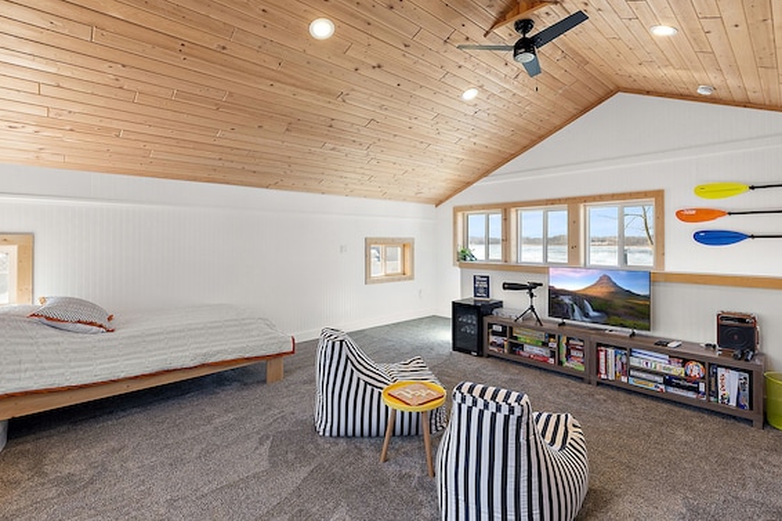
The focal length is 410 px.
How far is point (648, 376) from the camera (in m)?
3.84
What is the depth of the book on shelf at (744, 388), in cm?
331.4
